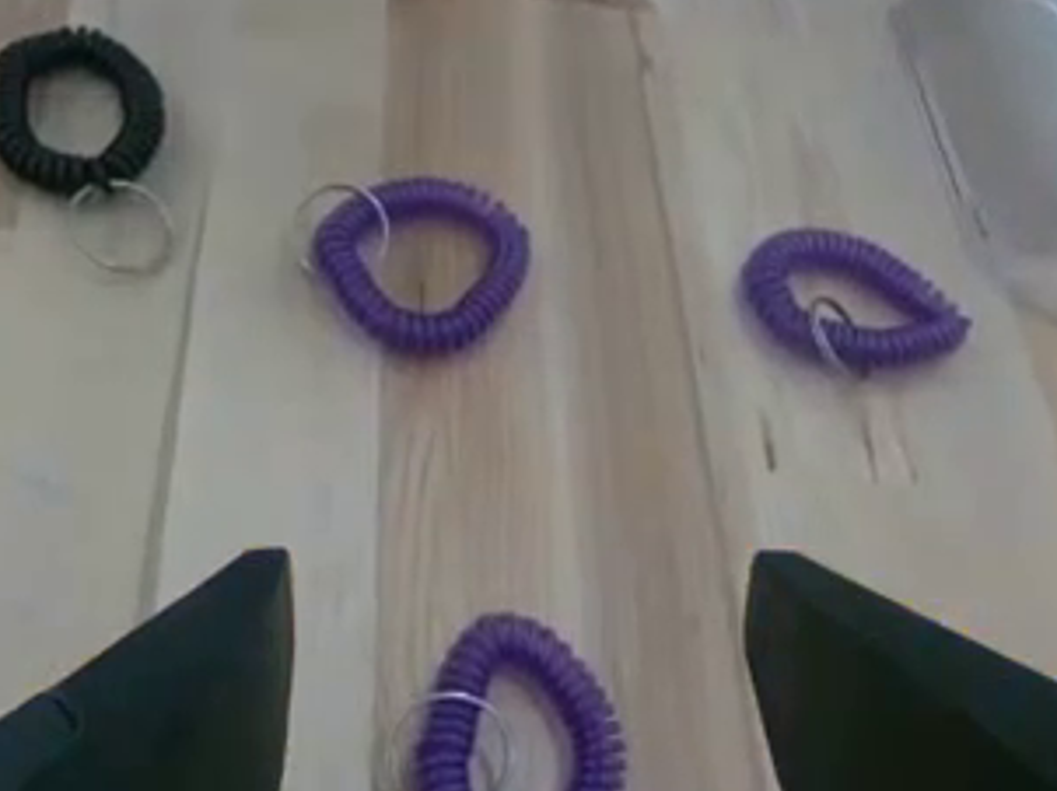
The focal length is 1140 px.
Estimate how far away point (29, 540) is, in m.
0.221
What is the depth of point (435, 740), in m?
0.207
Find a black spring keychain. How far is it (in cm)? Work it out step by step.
Position in the image: (54, 173)
Edges: (0, 160), (154, 148)
Size in pixels = √((154 - 0)² + (160 - 148)²) = 154 px
True size ≈ 3.6 cm
Depth = focal length · true size / size in pixels = 1140 · 3.6 / 154 = 26.6 cm
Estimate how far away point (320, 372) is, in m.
0.254
